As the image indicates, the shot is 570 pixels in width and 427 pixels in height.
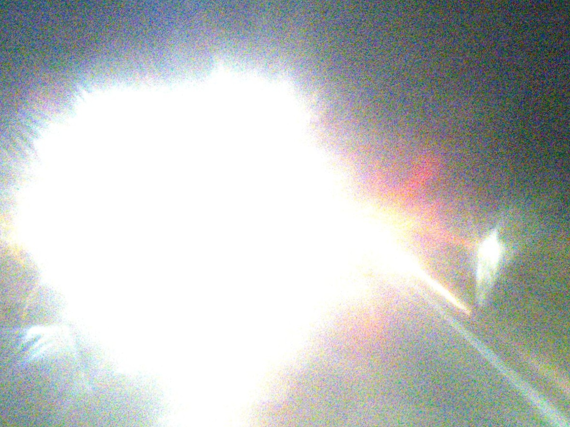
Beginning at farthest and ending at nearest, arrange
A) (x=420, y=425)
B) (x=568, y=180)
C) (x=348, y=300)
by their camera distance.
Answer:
(x=568, y=180) → (x=348, y=300) → (x=420, y=425)

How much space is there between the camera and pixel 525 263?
85.3ft

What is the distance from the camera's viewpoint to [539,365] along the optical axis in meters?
15.1

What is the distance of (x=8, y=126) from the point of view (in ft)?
174

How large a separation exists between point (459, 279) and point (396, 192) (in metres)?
1.82

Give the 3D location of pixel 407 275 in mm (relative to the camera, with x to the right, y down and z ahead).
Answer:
(2076, 1055, 28315)

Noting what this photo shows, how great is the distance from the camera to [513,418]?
12.2m

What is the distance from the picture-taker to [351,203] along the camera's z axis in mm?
28277

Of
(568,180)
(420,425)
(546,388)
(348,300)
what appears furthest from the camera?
(568,180)

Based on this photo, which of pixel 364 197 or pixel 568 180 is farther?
pixel 568 180

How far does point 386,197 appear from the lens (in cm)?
2833

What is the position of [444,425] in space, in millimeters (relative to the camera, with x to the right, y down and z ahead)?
(1122, 1485, 11726)

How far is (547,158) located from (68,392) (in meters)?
40.8

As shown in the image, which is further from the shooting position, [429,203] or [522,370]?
[429,203]

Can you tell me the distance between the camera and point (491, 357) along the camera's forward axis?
17.0m

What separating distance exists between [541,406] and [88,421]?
369 cm

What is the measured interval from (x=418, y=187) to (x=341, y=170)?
52.8 inches

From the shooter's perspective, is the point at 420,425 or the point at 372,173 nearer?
the point at 420,425

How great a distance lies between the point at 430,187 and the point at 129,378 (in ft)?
45.4

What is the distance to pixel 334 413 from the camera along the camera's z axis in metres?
12.3

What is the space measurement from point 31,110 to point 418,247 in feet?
88.6

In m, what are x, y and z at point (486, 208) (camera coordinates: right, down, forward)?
(3.15, -0.08, 26.13)

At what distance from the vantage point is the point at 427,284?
92.9ft
